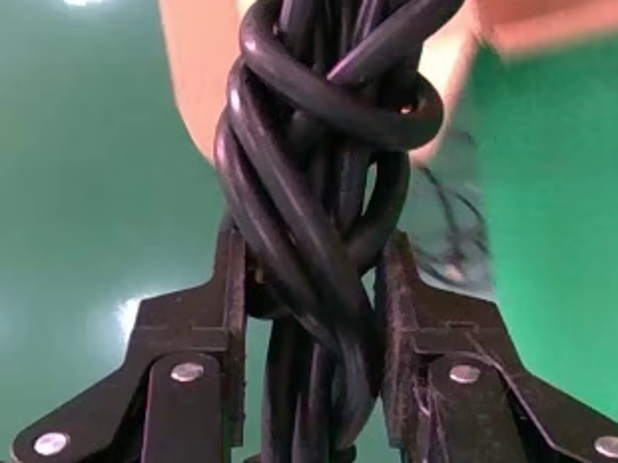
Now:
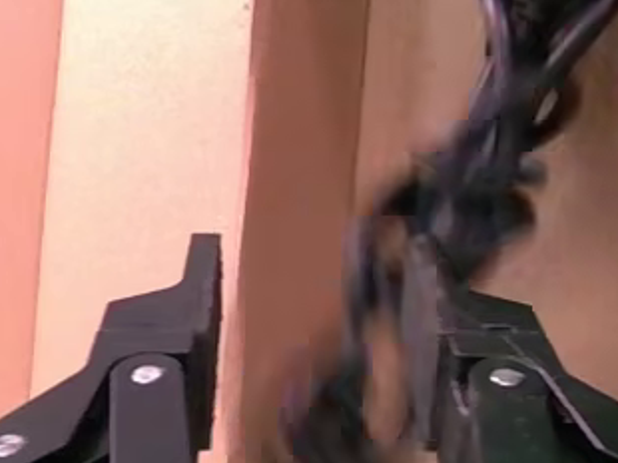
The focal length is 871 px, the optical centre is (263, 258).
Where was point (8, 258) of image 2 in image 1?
out of view
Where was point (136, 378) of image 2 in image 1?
on the gripper
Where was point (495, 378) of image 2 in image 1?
on the gripper
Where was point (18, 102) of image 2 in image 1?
out of view
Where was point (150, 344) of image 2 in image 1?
on the gripper
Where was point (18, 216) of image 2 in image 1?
out of view
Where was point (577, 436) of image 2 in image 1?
on the gripper
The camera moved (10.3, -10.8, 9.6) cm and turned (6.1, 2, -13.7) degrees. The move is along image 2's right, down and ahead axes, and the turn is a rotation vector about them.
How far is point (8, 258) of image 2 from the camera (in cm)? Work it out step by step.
Match in image 1: out of view, so can't triangulate
Depth: about 39.9 cm
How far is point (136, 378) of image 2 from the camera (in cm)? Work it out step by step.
Match in image 1: it moves with the camera, so can't triangulate
Depth: about 11.8 cm
